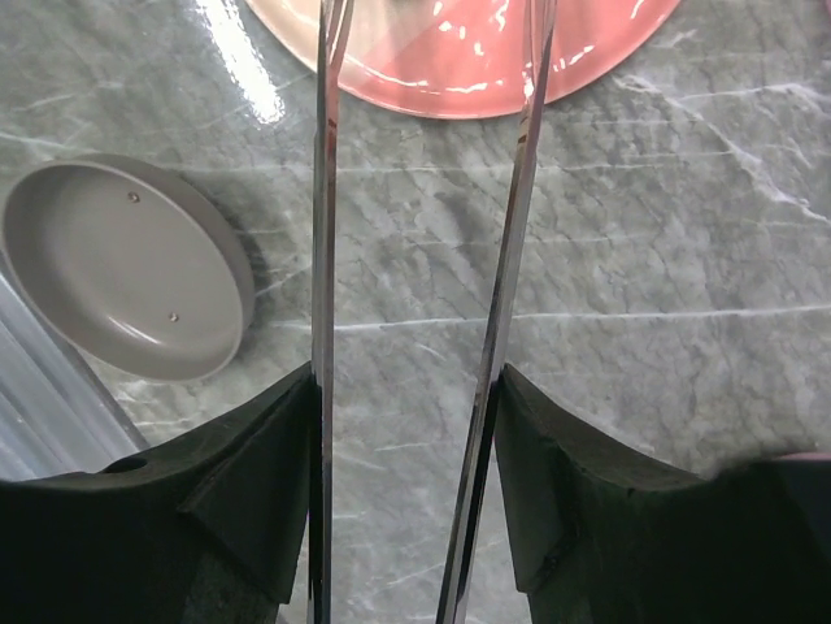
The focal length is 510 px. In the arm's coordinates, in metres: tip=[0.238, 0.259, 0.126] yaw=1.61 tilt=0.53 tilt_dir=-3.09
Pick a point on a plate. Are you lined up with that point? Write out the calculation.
Plate: at (122, 256)
Where the gripper would land: (419, 270)
Gap right in the image ≈ -0.143 m
Gap up in the image ≈ 0.011 m
Image right, in the arm's axes = (cos(yaw), sin(yaw)) = (cos(1.61), sin(1.61)) = (-0.039, 0.999)
Image up, in the arm's axes = (-sin(yaw), cos(yaw)) = (-0.999, -0.039)
Move = gap right * image right + gap up * image up = -0.143 * (-0.039, 0.999) + 0.011 * (-0.999, -0.039) = (-0.005, -0.143) m
Target = tip + move = (0.238, 0.259) + (-0.005, -0.143) = (0.233, 0.116) m
Length of the move = sqrt((-0.005)^2 + (-0.143)^2) = 0.143 m
Lined up (within 0.02 m)? 0.143 >= 0.02, so no
